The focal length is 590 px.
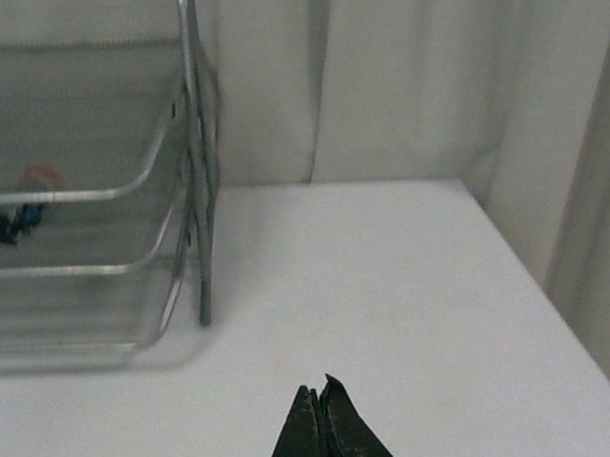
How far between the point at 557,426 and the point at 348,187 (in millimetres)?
394

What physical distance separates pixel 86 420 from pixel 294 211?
13.97 inches

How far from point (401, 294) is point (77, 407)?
305 mm

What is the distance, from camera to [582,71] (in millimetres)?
644

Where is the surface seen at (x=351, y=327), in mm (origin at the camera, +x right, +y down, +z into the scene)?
(39, 87, 520)

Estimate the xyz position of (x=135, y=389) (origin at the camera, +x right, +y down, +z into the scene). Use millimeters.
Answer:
(-131, 125, 442)

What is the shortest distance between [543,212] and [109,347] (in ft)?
1.661

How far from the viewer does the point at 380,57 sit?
672 millimetres

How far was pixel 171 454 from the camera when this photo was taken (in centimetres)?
39.2

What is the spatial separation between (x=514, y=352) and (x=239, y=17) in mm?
426

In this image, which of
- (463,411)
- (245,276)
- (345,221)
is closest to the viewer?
(463,411)

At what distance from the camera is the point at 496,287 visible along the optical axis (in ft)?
1.900

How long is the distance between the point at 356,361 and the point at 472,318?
0.401 ft

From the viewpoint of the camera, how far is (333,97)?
0.688m

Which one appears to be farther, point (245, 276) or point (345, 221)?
point (345, 221)

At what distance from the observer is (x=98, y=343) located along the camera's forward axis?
1.584 ft

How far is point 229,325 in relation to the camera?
1.683 ft

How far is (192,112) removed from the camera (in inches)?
19.60

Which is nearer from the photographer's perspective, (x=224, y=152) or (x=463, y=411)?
(x=463, y=411)

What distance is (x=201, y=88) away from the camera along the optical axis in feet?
1.728

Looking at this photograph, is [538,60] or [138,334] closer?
[138,334]

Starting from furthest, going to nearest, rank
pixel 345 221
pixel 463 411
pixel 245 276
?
pixel 345 221, pixel 245 276, pixel 463 411

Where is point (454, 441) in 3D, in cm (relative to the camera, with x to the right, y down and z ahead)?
(10.4, 14.9, 41.4)
